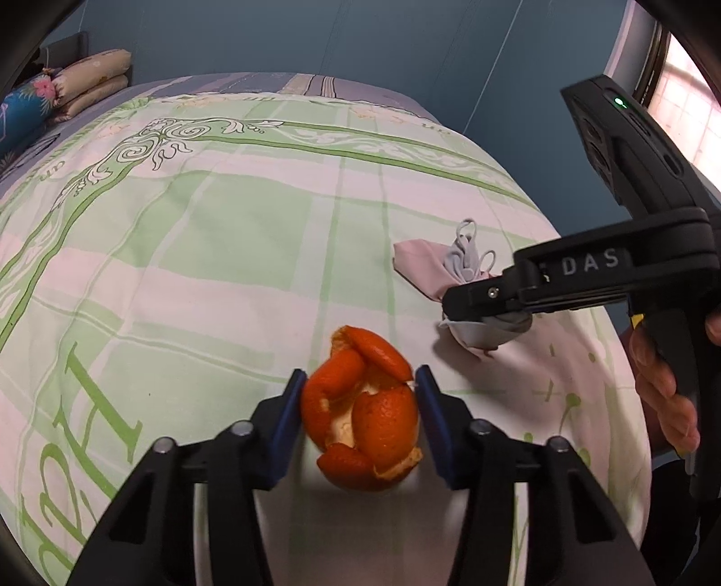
Compare pixel (311, 373) with pixel (228, 418): which one is closer to the camera?
[A] pixel (228, 418) [B] pixel (311, 373)

[A] pixel (228, 418)

distance from camera to pixel (374, 465)?
[A] 7 in [B] 28 in [C] 4 in [D] 14 in

[C] 4 in

What's the depth of pixel (370, 511) in this frame? Roughly is fine.

4 in

Which of these is closer to the viewer: pixel (512, 375) or pixel (396, 414)?
[A] pixel (512, 375) [B] pixel (396, 414)

[B] pixel (396, 414)

I want to know how far pixel (162, 256) is from the camera.
[A] 6 in [B] 4 in

[A] 6 in

